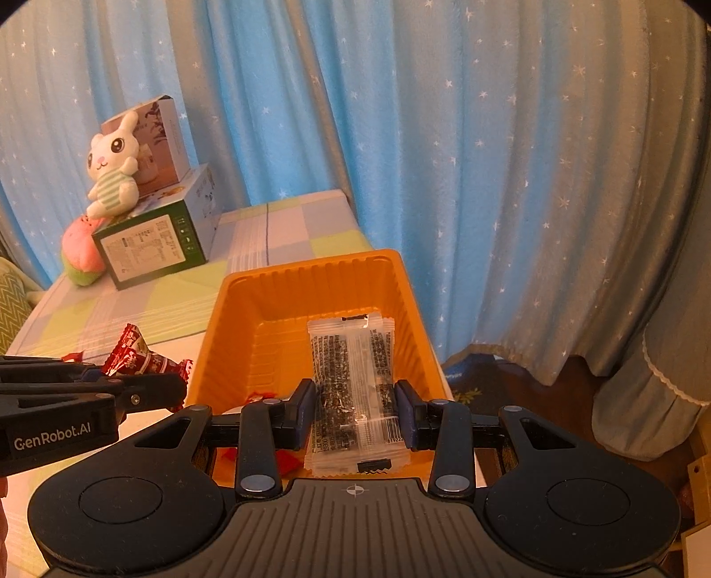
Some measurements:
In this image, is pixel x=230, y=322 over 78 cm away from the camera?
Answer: No
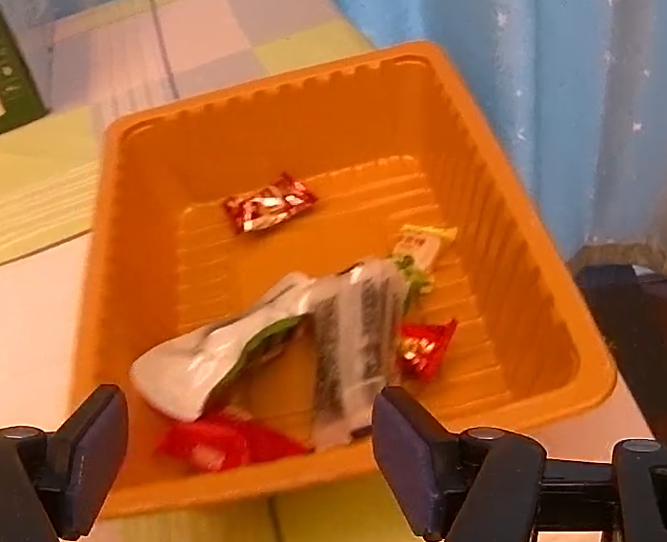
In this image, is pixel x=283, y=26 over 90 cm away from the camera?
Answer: No
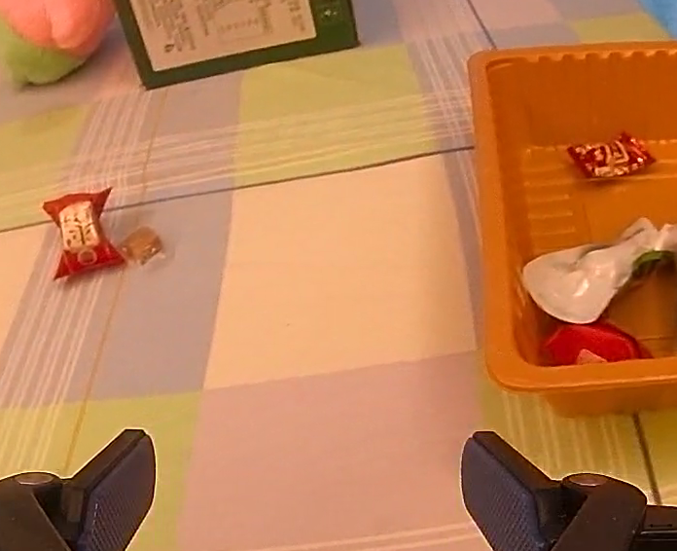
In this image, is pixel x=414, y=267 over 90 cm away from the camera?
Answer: No
